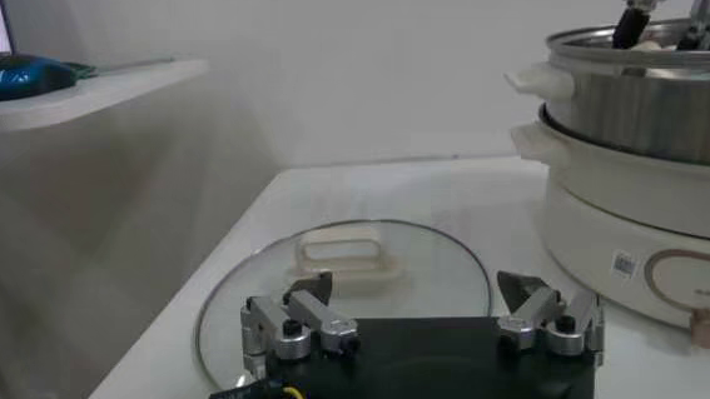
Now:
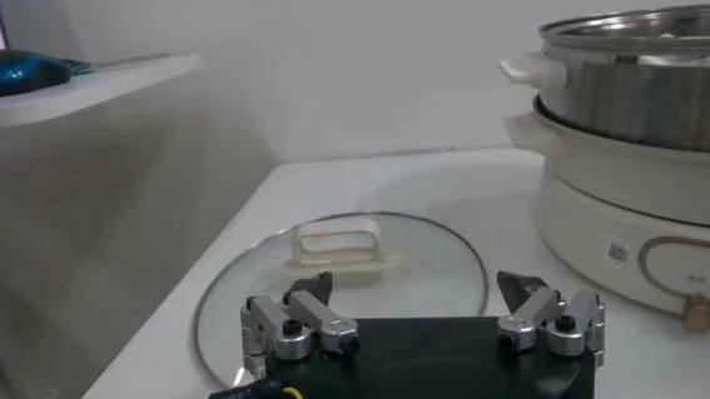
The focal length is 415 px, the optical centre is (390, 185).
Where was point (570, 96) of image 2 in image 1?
[576, 107]
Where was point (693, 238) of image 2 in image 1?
[700, 251]
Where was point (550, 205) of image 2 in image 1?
[555, 216]
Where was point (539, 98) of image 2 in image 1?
[544, 108]
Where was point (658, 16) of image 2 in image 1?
[665, 28]
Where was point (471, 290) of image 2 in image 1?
[475, 300]
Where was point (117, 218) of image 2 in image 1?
[119, 221]
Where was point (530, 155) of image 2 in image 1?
[535, 165]
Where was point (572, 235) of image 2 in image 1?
[577, 246]
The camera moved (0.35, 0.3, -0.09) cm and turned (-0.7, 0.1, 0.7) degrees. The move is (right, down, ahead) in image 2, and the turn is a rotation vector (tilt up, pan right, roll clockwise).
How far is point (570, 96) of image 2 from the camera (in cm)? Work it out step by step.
In image 1: (576, 107)
Lens distortion: small
Corrected for the turn = (576, 107) rotated by (0.7, -0.1, -0.7) degrees = (575, 100)
Parallax in x = 575 - 570 = 5 px, too small to triangulate
Depth ≈ 33.5 cm
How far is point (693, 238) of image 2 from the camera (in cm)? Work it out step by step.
In image 1: (700, 251)
Lens distortion: small
Corrected for the turn = (700, 251) rotated by (0.7, -0.1, -0.7) degrees = (699, 242)
Parallax in x = 699 - 693 = 6 px, too small to triangulate
Depth ≈ 29.2 cm
